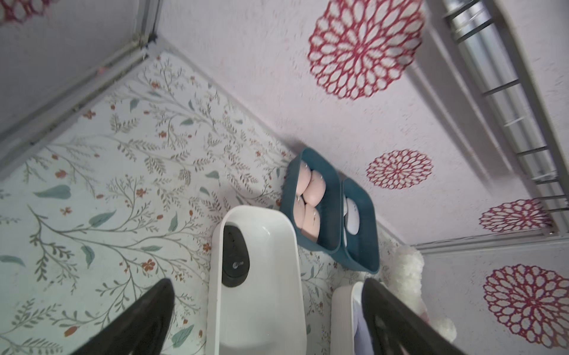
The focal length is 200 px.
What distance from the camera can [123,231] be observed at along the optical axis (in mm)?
284

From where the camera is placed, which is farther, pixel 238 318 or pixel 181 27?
pixel 181 27

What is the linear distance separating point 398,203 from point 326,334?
0.506m

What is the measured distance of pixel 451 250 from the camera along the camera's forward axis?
0.797 meters

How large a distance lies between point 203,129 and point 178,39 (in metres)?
0.237

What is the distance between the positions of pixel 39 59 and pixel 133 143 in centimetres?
16.2

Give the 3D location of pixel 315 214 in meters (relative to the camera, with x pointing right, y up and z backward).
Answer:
(0.115, -0.094, -0.515)

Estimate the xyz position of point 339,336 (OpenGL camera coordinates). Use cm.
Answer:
(14.6, -31.7, -41.8)

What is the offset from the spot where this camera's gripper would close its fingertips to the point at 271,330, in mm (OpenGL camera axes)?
(2, -212, -264)

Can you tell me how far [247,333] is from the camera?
33.3 cm

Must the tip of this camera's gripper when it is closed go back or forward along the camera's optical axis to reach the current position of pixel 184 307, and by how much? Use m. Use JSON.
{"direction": "forward", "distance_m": 0.200}

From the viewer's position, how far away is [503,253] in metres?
0.694

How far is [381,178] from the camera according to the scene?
0.656 m

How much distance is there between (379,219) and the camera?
0.809m

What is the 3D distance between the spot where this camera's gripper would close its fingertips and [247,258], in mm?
271

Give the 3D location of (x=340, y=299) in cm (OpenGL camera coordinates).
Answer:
(16.1, -26.8, -45.7)

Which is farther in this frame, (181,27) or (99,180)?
(181,27)

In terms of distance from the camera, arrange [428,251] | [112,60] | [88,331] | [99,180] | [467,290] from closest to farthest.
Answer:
1. [88,331]
2. [99,180]
3. [112,60]
4. [467,290]
5. [428,251]

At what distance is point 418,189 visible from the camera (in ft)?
2.133

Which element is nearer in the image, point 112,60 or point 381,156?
point 112,60

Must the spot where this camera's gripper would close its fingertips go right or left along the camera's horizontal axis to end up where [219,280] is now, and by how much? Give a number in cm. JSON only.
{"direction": "left", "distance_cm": 7.0}

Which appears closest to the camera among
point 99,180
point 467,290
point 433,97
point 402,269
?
point 99,180

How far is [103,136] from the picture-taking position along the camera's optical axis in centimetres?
31.2

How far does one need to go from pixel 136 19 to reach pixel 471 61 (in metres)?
0.669

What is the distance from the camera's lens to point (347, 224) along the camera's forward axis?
2.005 feet

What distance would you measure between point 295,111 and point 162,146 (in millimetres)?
345

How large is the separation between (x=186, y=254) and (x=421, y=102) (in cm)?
57.3
